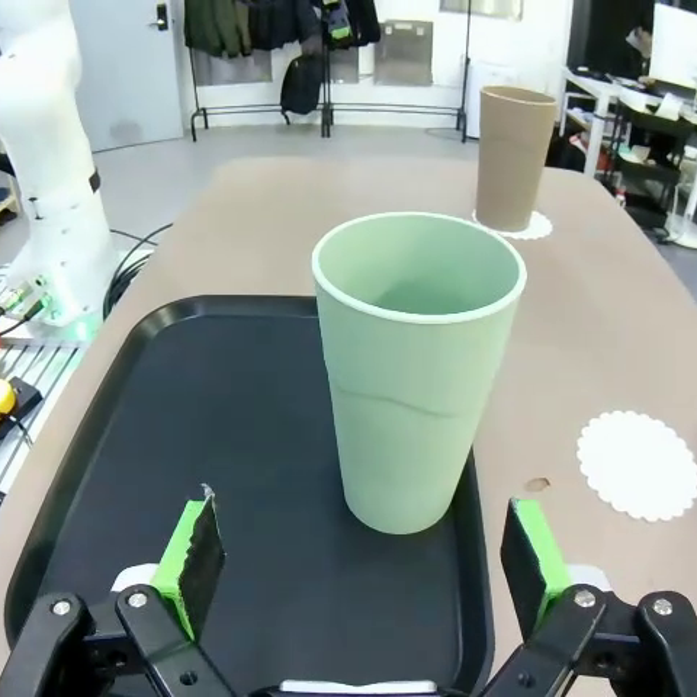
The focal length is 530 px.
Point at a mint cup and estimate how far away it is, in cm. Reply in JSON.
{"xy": [420, 289], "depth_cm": 25.7}
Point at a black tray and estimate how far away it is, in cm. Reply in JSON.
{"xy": [212, 395], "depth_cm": 37.5}
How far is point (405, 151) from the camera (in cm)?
324.2
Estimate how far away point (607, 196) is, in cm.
67.7
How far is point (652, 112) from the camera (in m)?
2.166
